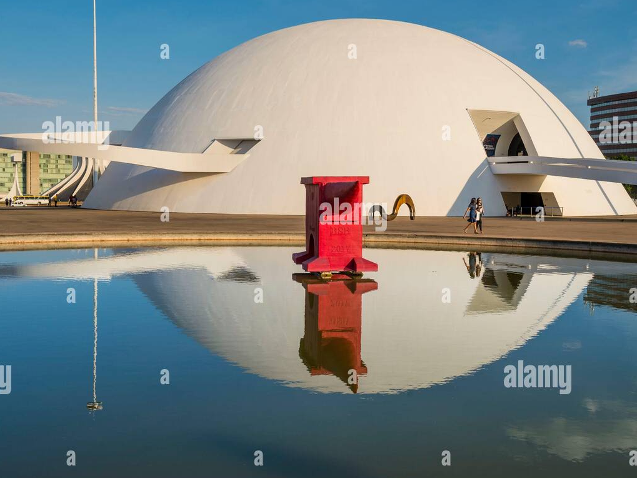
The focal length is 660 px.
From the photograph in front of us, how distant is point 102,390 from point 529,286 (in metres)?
8.25

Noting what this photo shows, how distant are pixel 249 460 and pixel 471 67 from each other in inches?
1515

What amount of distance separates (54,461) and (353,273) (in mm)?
9313

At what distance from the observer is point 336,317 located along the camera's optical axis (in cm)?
911

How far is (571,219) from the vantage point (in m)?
34.8

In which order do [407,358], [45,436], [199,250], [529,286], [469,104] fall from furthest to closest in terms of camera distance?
[469,104], [199,250], [529,286], [407,358], [45,436]

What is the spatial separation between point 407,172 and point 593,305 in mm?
25704

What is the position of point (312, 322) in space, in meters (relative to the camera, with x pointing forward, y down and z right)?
(8.77, 1.10, -0.08)

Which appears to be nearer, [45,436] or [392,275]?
[45,436]

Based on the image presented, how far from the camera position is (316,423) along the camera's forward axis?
4926mm

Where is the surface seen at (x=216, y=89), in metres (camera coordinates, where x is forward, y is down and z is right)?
(40.54, -9.03, -6.13)

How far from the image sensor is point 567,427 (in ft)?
16.0

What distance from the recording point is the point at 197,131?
1541 inches

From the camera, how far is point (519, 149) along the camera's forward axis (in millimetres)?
41715

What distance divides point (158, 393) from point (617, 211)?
3964cm

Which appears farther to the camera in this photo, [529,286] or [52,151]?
[52,151]

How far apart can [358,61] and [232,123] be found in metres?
8.17

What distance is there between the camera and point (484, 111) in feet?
122

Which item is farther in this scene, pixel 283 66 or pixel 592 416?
pixel 283 66

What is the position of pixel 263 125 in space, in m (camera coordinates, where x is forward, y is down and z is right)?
(37.42, -6.34, -3.06)

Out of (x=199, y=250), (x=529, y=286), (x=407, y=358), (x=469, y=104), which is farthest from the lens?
(x=469, y=104)

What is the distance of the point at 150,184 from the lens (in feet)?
132

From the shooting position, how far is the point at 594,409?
5.25m
